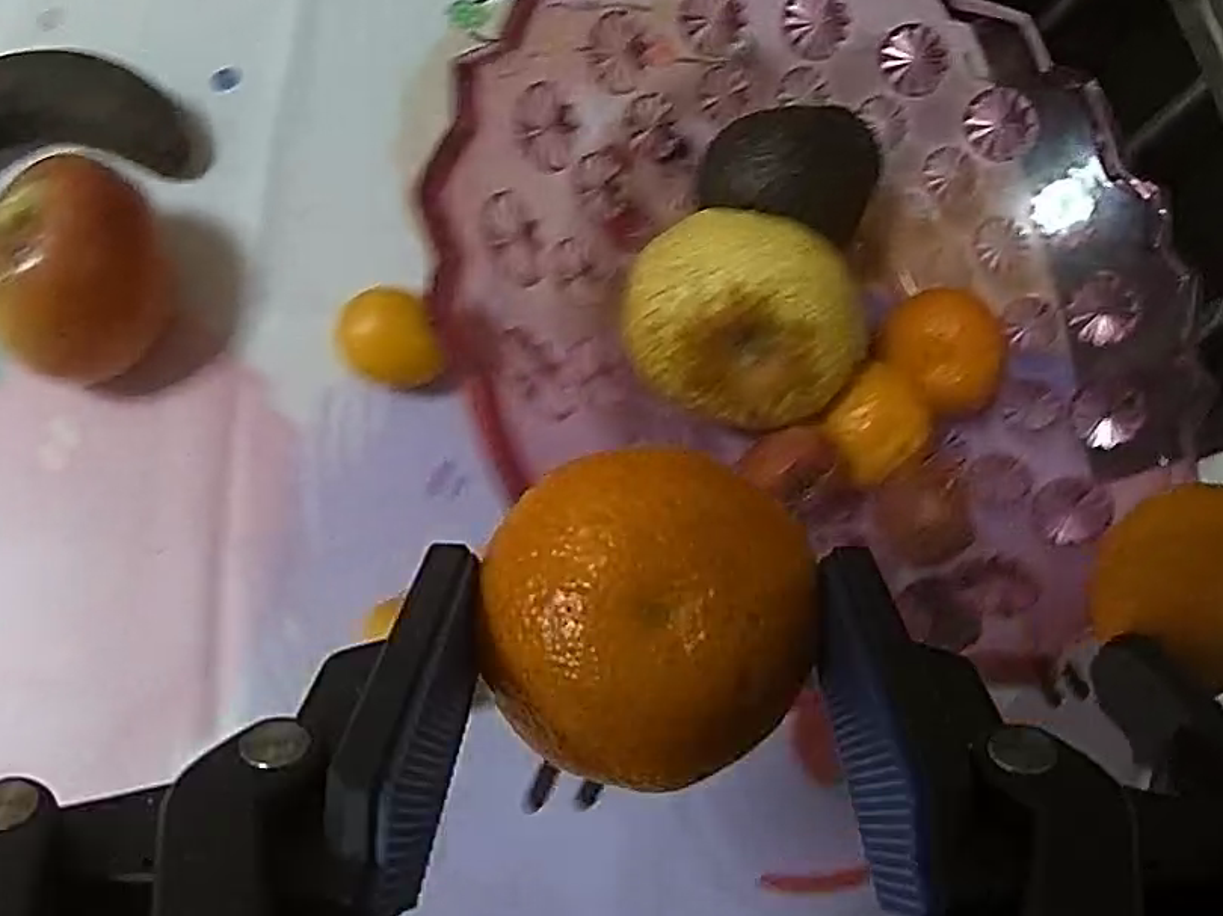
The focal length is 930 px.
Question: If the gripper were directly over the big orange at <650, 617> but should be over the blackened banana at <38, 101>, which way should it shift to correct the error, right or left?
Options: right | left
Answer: left

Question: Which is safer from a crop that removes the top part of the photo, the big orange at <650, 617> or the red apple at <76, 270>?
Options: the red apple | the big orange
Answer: the big orange

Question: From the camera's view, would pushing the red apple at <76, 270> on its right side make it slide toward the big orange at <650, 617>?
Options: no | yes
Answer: no

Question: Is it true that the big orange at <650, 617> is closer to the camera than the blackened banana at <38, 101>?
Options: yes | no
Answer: yes

